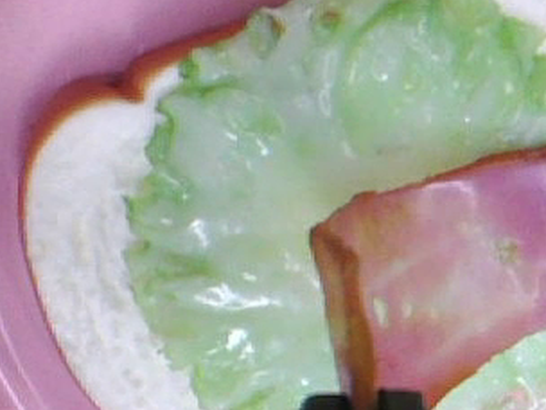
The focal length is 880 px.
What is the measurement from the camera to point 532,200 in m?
0.182

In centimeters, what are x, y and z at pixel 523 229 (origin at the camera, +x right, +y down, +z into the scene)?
(5.2, 0.5, 18.2)

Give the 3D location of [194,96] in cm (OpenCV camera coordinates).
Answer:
(-1.6, -2.2, 18.6)

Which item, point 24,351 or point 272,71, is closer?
point 272,71

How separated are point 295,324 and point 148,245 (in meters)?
0.036

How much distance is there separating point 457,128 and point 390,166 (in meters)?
0.017

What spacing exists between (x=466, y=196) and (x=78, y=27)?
0.090 m

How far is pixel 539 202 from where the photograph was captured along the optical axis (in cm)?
18.3

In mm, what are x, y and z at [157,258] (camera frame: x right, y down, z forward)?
(-24, 11, 191)

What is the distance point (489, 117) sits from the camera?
189 millimetres

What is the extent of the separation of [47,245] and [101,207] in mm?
14

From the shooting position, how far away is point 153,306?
194 mm

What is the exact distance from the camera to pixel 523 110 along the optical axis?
190 millimetres

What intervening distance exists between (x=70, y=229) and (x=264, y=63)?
5.4 centimetres

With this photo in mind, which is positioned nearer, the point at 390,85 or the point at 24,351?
the point at 390,85

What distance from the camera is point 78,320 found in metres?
0.198

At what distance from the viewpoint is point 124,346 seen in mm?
200

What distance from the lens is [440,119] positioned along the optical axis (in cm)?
18.8

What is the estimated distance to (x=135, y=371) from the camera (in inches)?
7.94

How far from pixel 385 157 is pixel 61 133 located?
0.222 feet
